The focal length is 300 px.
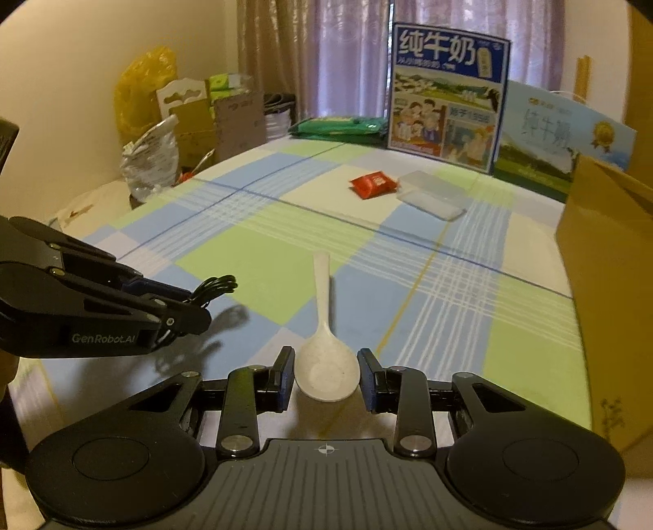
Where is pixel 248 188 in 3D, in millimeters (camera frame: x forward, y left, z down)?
(428, 112, -137)

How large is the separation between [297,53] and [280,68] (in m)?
0.194

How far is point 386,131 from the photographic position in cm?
57.1

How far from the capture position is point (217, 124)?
1043 mm

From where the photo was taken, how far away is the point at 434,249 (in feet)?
1.018

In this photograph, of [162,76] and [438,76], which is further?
[162,76]

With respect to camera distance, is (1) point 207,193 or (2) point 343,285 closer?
(2) point 343,285

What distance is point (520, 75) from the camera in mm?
917

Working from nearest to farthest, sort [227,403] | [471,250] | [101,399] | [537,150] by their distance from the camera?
[227,403] → [101,399] → [471,250] → [537,150]

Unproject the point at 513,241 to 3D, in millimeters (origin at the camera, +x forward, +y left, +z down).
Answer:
(326, -233, -49)

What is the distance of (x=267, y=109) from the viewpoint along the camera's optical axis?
1.335 metres

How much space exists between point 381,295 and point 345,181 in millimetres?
254

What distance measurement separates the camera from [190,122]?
1051 millimetres

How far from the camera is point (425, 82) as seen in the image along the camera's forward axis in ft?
1.516

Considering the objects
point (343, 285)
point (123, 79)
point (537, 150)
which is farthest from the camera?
point (123, 79)

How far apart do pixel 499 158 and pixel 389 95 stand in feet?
0.803

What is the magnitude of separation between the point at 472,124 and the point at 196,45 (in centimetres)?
180.3

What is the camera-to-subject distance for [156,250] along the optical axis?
1.005ft

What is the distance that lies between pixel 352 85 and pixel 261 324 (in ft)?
5.174

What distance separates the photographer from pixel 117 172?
52.25 inches

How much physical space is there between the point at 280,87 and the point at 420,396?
1949mm

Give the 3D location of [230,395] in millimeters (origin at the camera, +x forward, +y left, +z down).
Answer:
(78, 26, 32)
